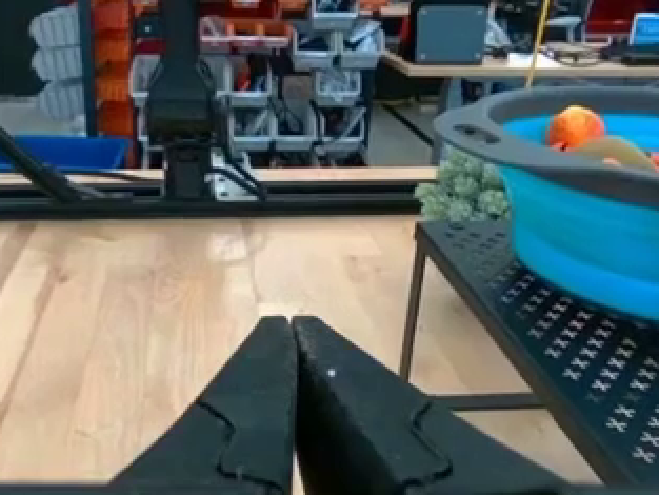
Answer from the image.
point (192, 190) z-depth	0.80 m
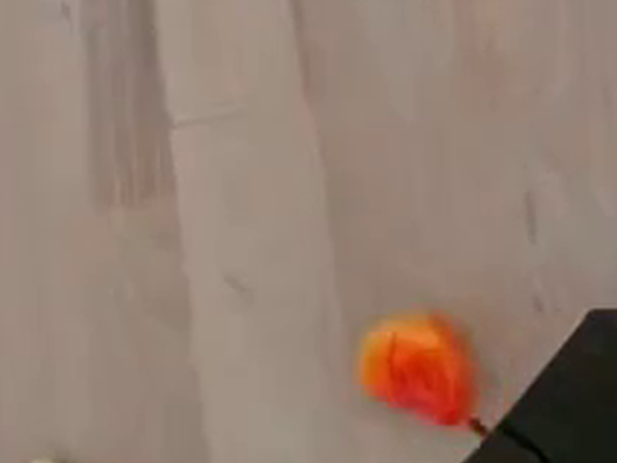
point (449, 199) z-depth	0.28 m
